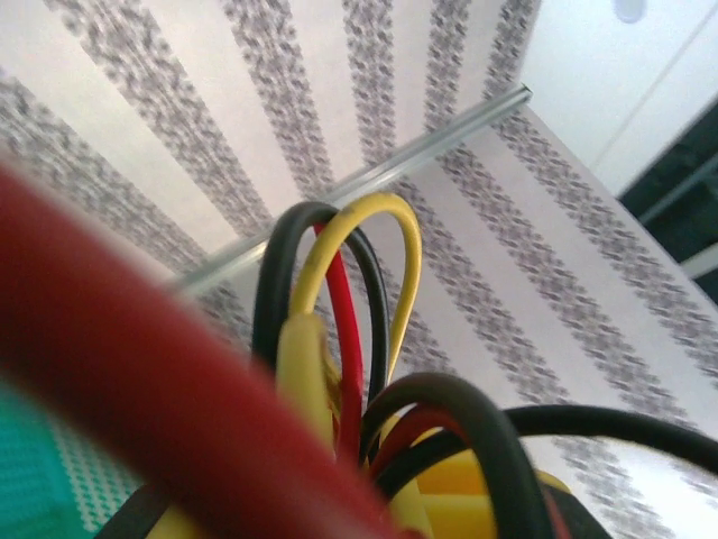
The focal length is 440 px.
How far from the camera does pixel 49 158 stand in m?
0.478

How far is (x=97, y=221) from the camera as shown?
591mm

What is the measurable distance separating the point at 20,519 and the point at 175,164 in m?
0.427

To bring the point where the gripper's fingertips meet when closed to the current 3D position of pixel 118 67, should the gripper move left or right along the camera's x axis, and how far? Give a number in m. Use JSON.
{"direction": "left", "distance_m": 0.234}

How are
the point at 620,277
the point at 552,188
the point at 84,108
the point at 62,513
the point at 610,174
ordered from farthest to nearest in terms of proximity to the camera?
the point at 610,174 → the point at 552,188 → the point at 620,277 → the point at 62,513 → the point at 84,108

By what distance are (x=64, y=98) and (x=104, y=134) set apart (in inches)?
2.36

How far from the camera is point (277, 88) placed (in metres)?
0.569

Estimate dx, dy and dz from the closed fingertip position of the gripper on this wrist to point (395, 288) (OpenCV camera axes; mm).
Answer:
(79, -7, 710)

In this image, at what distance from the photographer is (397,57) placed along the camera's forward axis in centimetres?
64.3

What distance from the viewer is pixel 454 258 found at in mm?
810

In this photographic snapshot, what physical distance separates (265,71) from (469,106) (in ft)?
1.544

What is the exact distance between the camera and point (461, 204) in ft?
2.753

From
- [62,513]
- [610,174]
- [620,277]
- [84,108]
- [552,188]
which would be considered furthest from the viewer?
[610,174]

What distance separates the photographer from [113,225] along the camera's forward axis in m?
0.615

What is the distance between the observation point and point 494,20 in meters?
0.687

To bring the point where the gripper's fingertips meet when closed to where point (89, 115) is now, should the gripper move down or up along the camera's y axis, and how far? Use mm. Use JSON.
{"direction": "up", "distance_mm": 201}

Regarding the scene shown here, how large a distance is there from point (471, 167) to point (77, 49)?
667 mm

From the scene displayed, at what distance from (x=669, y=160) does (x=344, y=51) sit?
221.6 cm

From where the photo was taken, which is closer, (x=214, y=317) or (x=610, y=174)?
(x=214, y=317)

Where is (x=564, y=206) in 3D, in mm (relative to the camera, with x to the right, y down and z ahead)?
(397, -125, 816)

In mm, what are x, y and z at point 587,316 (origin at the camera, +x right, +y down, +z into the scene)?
(406, 74, 755)

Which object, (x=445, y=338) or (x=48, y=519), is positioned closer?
(x=48, y=519)

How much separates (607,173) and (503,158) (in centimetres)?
150.3

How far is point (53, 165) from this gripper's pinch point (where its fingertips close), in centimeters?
53.7

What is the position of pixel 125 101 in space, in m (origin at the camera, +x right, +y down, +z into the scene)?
(-0.244, -0.185, 0.471)

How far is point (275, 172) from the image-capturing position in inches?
28.00

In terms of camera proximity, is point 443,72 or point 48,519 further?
point 443,72
